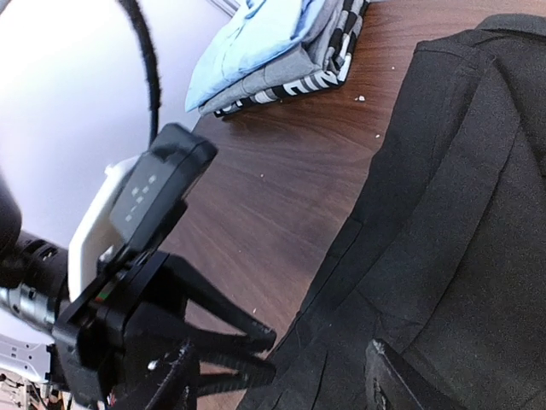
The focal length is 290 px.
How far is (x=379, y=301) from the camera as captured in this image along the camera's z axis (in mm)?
176

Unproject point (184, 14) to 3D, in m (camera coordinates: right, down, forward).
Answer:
(-0.200, -0.406, 0.512)

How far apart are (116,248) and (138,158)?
0.057 m

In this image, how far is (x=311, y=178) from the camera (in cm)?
28.1

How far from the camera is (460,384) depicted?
12.2 cm

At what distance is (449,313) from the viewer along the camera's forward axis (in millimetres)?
143

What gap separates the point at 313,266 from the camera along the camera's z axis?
9.59 inches

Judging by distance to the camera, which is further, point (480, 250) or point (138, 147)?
point (138, 147)

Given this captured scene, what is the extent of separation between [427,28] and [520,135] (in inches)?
6.94

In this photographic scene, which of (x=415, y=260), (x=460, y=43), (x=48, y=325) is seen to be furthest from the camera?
(x=460, y=43)

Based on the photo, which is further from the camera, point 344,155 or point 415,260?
point 344,155

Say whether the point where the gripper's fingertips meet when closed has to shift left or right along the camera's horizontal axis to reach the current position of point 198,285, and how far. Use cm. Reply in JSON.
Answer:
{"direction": "left", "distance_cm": 4.7}

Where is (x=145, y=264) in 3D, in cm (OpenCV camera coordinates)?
(-7.3, 3.4, 14.7)

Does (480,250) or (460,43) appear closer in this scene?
(480,250)

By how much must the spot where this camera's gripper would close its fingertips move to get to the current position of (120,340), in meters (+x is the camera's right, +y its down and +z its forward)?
(-0.070, 0.006, 0.012)

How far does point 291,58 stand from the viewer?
0.272 m

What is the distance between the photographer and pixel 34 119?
1.294 feet

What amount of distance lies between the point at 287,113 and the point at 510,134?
0.258 meters

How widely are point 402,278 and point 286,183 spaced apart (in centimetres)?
16.6

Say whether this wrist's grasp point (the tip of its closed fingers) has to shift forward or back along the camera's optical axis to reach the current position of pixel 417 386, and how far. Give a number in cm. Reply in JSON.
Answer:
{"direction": "back", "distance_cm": 3.3}

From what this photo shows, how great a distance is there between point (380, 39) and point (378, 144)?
0.148 m

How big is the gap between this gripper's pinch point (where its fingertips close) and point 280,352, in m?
0.143

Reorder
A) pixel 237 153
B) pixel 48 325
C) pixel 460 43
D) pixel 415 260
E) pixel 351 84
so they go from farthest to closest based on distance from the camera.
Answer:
pixel 237 153, pixel 351 84, pixel 460 43, pixel 415 260, pixel 48 325

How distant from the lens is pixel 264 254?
0.288 metres

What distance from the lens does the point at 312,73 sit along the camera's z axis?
29.4 centimetres

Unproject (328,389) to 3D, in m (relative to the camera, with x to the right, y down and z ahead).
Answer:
(0.036, 0.133, 0.175)

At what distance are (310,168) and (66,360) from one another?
0.841ft
